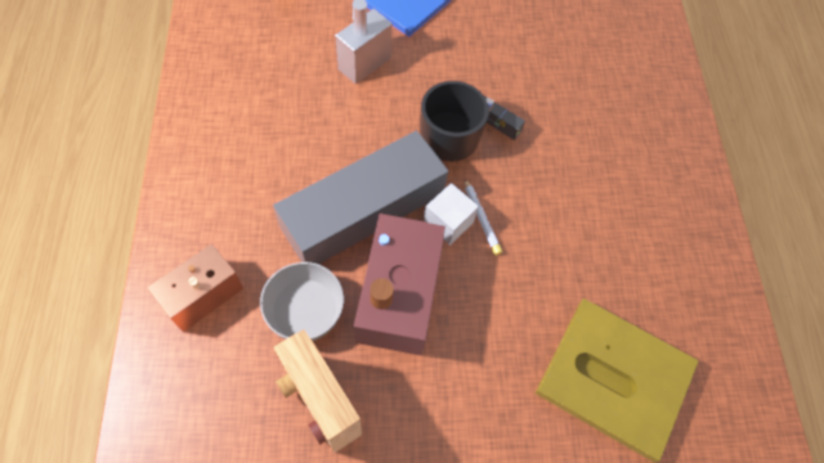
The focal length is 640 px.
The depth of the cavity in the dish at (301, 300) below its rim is 1 inch.
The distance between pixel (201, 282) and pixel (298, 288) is 4 inches.
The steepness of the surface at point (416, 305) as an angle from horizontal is 0 deg.
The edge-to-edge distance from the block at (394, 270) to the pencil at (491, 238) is 2 inches.
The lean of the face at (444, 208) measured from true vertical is 90 deg.
